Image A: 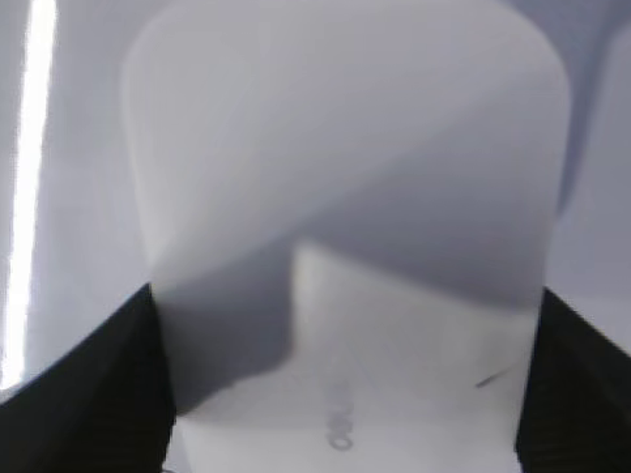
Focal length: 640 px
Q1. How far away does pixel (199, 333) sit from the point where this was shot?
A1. 111 mm

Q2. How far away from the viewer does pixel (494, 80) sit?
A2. 85 mm

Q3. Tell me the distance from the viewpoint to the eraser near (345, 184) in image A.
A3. 96 mm

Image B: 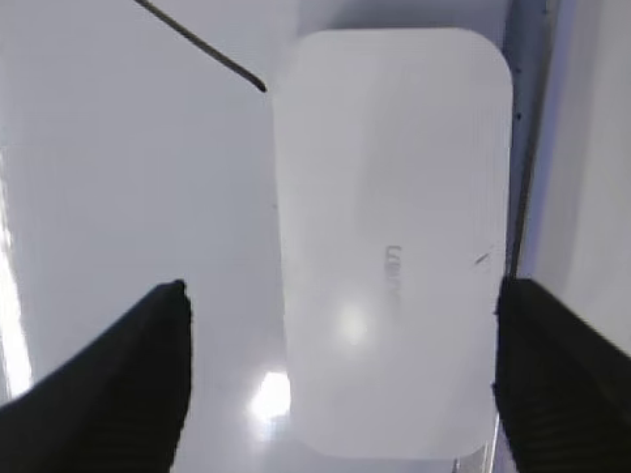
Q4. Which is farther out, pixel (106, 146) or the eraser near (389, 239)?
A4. pixel (106, 146)

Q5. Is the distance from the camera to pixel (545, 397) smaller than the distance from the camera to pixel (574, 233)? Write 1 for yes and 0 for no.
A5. 1

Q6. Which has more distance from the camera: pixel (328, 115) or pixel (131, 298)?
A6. pixel (131, 298)

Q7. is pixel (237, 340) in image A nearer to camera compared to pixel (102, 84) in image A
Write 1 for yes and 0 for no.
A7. 1

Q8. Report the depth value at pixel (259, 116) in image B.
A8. 201 mm

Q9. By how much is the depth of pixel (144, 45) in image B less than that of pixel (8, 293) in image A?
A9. 59 mm

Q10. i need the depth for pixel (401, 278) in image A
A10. 102 mm

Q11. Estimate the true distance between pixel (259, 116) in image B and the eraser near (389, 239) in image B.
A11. 59 mm

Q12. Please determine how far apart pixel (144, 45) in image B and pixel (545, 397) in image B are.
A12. 156 mm

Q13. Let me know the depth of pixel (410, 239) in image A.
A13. 99 mm

